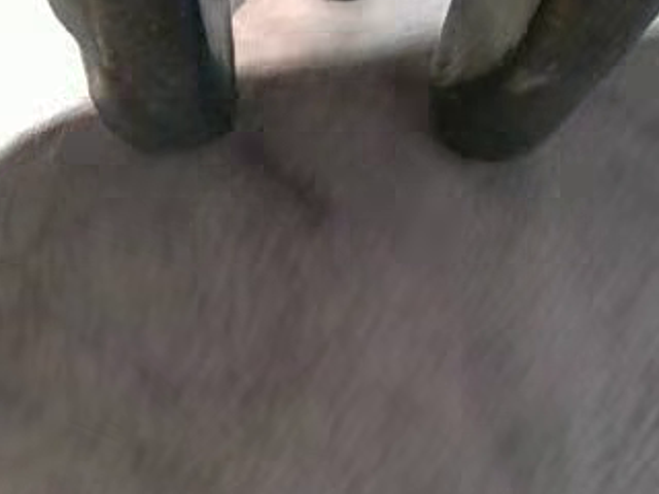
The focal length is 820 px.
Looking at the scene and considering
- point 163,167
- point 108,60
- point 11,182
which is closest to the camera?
point 108,60

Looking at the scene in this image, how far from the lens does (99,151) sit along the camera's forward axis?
0.111 m

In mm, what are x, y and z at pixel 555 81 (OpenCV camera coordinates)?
(21, -15, 74)

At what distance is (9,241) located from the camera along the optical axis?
11.3 centimetres

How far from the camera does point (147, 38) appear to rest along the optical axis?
74mm

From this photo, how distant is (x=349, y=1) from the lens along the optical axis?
0.606 meters

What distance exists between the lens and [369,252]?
4.06 inches

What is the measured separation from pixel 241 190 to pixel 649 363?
0.183 feet

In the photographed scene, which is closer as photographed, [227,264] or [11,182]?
[227,264]

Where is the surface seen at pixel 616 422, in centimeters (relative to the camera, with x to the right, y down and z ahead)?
(3.5, 2.1, 10.1)

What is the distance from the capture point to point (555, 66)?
0.072 m

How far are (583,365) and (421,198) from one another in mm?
29

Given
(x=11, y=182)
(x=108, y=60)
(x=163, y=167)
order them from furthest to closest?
(x=11, y=182), (x=163, y=167), (x=108, y=60)

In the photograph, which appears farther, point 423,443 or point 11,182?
point 11,182

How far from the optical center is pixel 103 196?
10.4 cm

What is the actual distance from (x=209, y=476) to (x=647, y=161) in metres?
0.070

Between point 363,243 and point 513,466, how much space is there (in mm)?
32

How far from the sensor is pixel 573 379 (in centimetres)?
10.2

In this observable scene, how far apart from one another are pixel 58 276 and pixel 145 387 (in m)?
0.018

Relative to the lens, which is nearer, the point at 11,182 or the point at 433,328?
the point at 433,328

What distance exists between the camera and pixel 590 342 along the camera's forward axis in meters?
0.104

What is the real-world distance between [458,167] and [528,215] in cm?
1.1

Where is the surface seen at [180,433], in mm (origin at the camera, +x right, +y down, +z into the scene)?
(-18, 22, 100)
